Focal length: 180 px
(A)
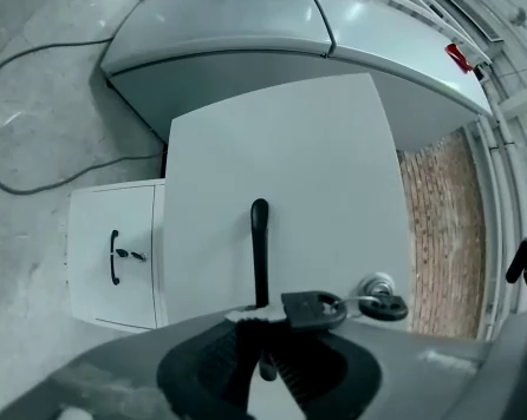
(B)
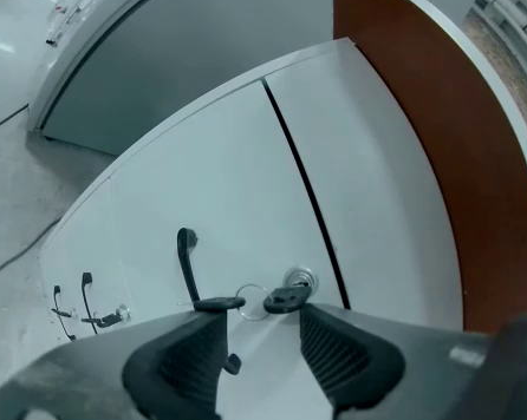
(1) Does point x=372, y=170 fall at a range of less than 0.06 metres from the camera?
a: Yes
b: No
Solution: b
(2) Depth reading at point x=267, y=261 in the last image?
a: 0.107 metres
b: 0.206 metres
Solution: a
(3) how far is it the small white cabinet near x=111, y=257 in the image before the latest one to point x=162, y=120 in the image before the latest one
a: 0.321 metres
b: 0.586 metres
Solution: b
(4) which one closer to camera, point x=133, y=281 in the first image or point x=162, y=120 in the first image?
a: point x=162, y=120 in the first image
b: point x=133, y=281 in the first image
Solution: b
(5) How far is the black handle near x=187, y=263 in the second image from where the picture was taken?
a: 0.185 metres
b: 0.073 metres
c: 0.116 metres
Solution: c
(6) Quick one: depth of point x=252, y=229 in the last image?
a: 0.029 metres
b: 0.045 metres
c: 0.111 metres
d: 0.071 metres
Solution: c
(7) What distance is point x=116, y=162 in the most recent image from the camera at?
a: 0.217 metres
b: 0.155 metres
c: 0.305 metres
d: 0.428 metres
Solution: b
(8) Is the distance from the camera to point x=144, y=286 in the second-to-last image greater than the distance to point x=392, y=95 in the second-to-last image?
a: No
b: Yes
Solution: a
